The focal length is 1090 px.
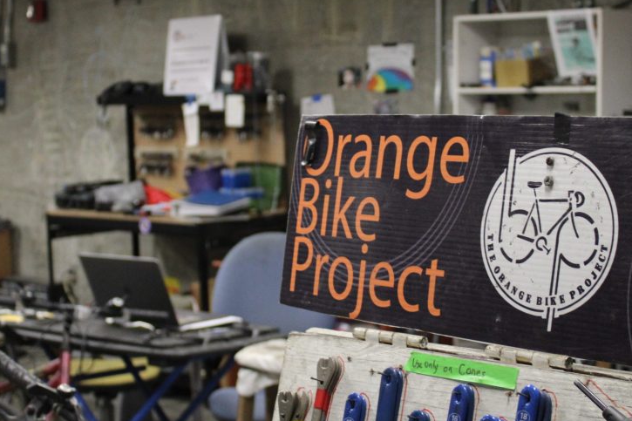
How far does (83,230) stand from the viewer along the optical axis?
631 cm

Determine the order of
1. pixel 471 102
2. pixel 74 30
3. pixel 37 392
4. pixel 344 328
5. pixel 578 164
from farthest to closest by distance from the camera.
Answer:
pixel 74 30
pixel 471 102
pixel 344 328
pixel 37 392
pixel 578 164

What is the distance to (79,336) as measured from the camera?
337 cm

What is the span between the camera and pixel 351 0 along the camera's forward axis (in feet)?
19.7

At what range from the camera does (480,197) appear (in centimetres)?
149

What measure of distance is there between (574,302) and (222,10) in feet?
17.7

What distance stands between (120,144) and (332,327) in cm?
340

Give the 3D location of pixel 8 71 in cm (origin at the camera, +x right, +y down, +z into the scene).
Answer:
(-219, -99, 772)

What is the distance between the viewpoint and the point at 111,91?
649 cm

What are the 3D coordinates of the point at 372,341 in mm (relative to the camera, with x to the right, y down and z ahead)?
(78, 181, 1515)

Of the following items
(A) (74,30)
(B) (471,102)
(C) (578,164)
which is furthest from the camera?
(A) (74,30)

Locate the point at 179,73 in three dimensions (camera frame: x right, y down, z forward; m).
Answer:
(-0.78, -0.78, 6.23)

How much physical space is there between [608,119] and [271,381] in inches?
84.5

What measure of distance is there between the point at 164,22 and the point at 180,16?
0.47 ft

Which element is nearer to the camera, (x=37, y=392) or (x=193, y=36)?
(x=37, y=392)

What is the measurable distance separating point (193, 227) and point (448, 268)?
423 centimetres

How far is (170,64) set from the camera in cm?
626

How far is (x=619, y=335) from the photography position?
136cm

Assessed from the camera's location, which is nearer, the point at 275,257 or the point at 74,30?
the point at 275,257

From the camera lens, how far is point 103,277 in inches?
144

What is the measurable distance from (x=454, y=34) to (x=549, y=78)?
1.61 feet

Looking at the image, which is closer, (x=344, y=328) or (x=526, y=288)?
(x=526, y=288)

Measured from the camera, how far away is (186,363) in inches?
133
